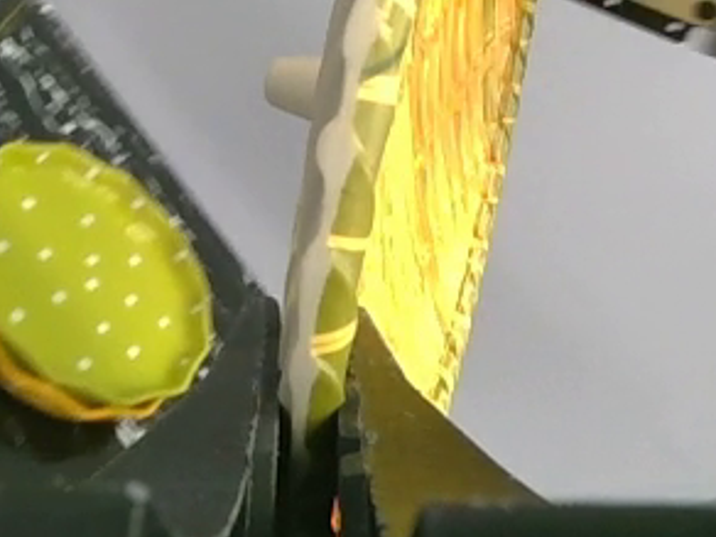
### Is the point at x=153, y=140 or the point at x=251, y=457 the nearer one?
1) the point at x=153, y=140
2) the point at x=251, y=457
2

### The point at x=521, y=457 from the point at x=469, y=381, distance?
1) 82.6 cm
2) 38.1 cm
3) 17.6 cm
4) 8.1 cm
4

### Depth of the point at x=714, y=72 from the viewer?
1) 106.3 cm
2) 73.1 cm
2

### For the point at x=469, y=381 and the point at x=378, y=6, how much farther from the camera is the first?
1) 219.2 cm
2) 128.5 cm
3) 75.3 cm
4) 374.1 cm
3

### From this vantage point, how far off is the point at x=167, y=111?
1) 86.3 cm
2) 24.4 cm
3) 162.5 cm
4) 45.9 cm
1

